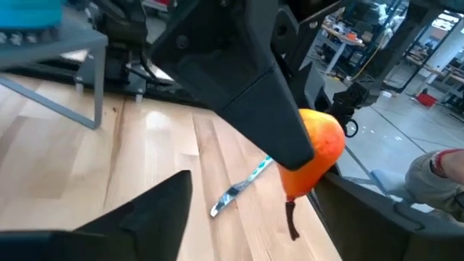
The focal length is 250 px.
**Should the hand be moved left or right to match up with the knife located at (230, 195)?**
left

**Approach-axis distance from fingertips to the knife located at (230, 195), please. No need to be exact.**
24 cm

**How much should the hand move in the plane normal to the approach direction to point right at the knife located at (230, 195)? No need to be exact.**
2 cm left, 16 cm down

